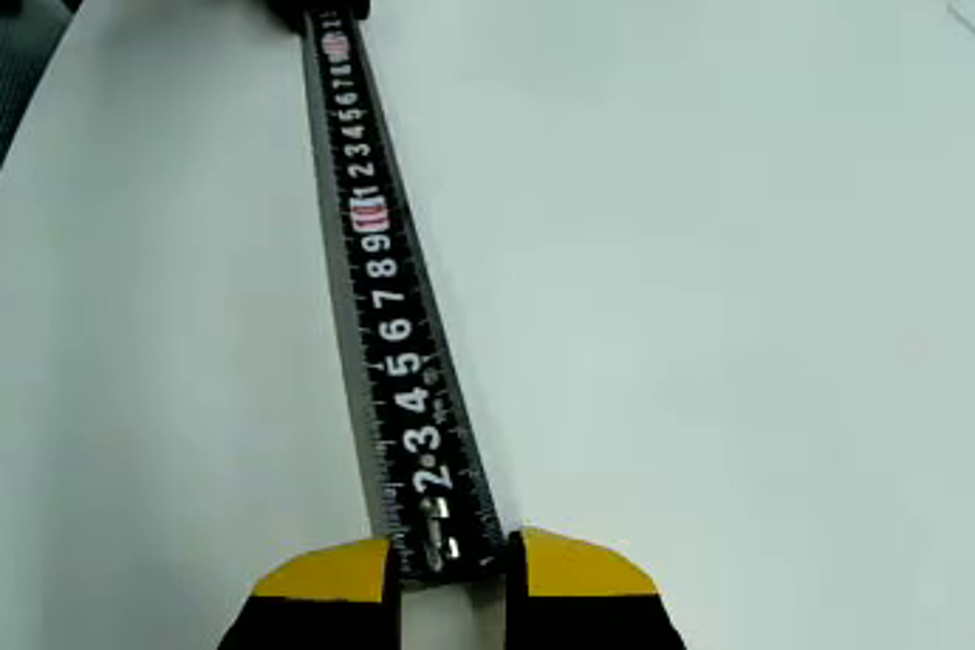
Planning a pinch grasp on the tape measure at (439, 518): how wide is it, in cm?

2.5 cm

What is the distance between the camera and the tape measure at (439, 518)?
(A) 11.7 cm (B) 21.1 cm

(A) 11.7 cm

